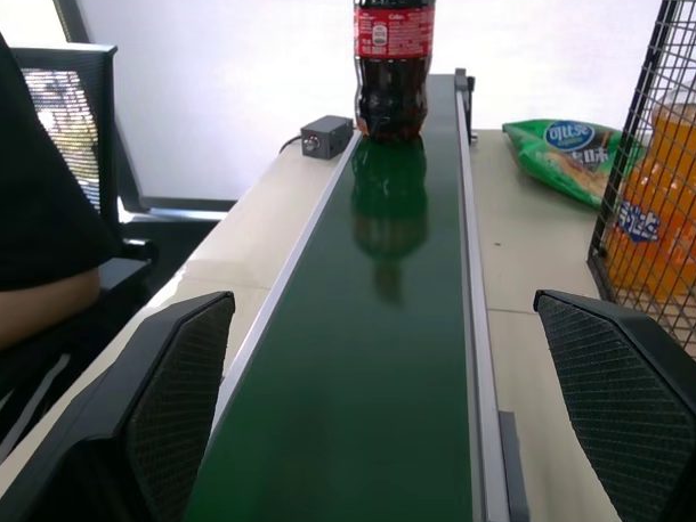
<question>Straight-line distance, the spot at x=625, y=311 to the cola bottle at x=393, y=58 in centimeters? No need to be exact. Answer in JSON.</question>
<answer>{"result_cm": 30}</answer>
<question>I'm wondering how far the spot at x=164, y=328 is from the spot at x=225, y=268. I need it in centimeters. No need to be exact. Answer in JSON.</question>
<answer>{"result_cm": 30}</answer>
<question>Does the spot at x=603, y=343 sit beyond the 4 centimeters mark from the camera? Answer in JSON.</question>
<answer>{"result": true}</answer>
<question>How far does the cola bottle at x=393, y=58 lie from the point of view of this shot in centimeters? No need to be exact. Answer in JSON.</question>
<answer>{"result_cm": 33}</answer>
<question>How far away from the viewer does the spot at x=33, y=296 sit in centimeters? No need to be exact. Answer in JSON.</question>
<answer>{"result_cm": 47}</answer>
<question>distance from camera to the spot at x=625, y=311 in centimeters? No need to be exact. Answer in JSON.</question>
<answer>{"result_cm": 8}</answer>
